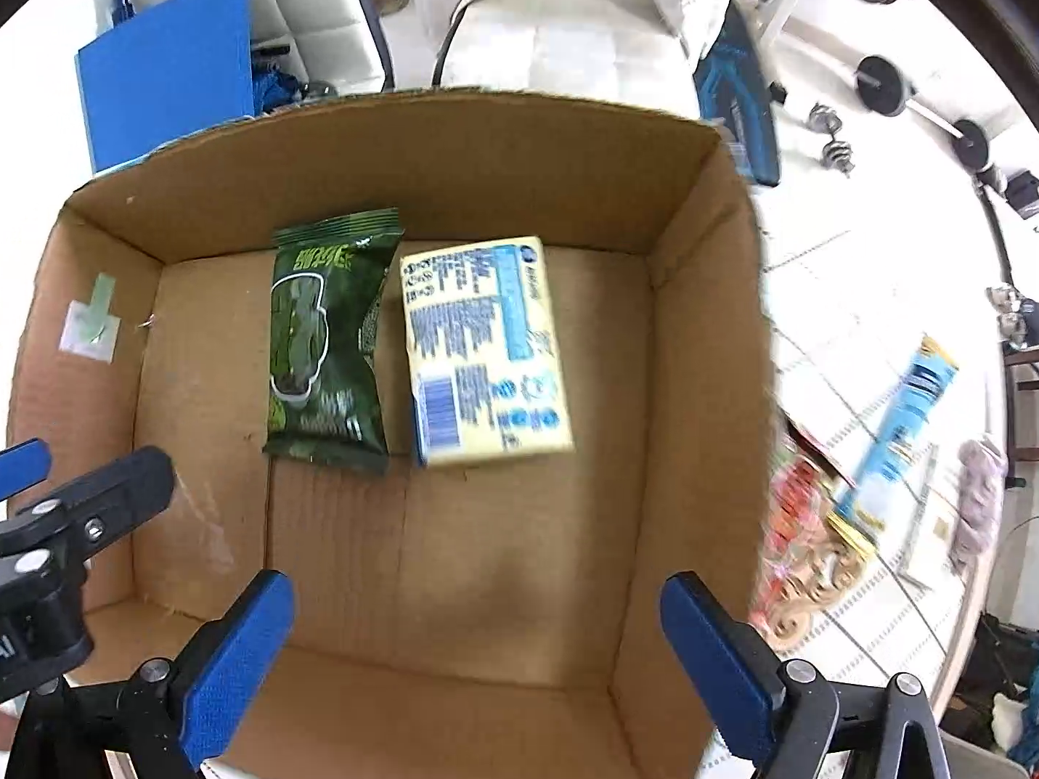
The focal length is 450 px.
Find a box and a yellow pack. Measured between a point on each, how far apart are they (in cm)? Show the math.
Box: pixel (516, 534), depth: about 21.7 cm
Yellow pack: pixel (483, 349), depth: about 17.2 cm
Offset in the image plane: about 8.3 cm
Depth offset = 21.7 - 17.2 = 4.5 cm
Distance = sqrt(offset in the image plane^2 + depth offset^2) = sqrt(8.3^2 + 4.5^2) = 9.4 cm
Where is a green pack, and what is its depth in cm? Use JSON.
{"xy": [327, 337], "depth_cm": 17.8}
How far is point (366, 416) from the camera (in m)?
0.194
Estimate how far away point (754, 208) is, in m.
0.106
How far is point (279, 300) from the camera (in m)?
0.186
